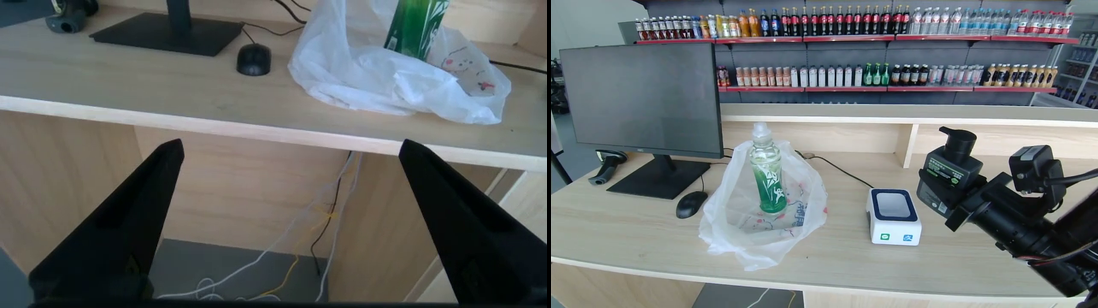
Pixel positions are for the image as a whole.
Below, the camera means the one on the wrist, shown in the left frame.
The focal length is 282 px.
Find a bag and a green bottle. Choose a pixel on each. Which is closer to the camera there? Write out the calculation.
Bag: pixel (375, 69), depth ≈ 30.1 cm
Green bottle: pixel (417, 20), depth ≈ 36.1 cm
Comparison: 30.1 < 36.1
Closer to the camera: bag
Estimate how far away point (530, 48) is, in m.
0.600
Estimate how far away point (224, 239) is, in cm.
118.7
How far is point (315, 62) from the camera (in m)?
0.372
